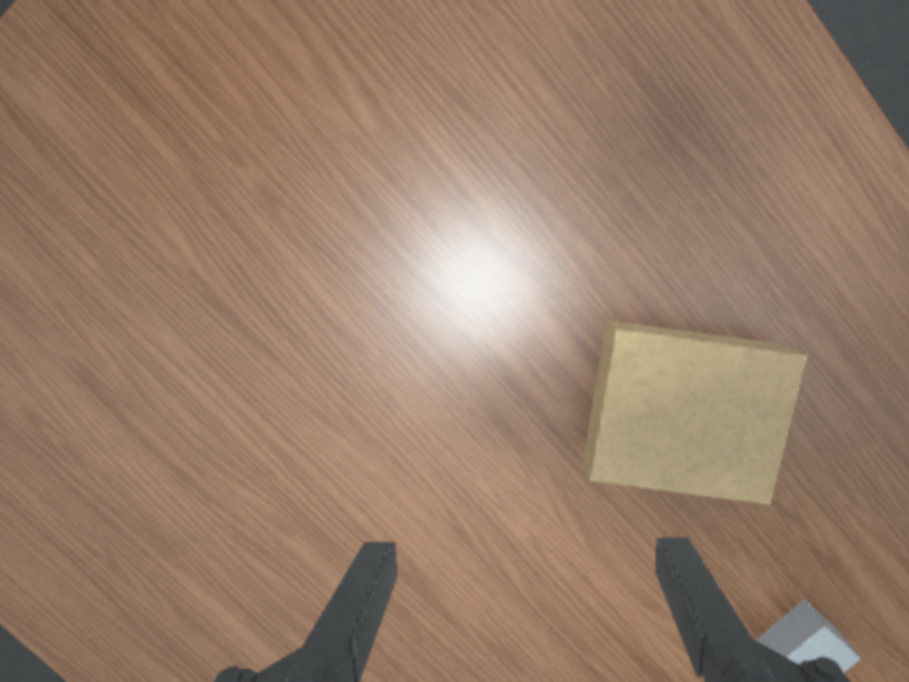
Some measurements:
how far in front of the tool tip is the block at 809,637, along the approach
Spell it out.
fourteen centimetres
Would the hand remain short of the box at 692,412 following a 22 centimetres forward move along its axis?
no
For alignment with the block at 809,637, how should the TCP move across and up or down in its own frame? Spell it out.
right: eighteen centimetres and down: sixteen centimetres
